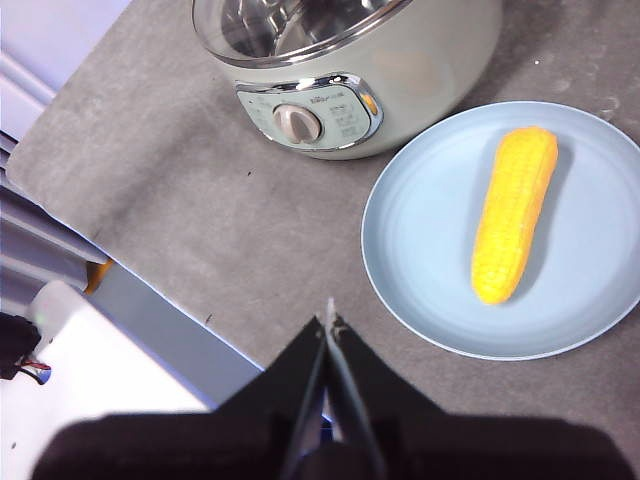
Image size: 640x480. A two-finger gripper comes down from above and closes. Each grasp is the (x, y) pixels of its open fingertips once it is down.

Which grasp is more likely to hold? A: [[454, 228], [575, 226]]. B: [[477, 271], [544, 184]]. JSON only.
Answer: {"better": "A", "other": "too_narrow"}

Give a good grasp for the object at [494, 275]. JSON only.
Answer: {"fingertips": [[472, 219], [556, 228]]}

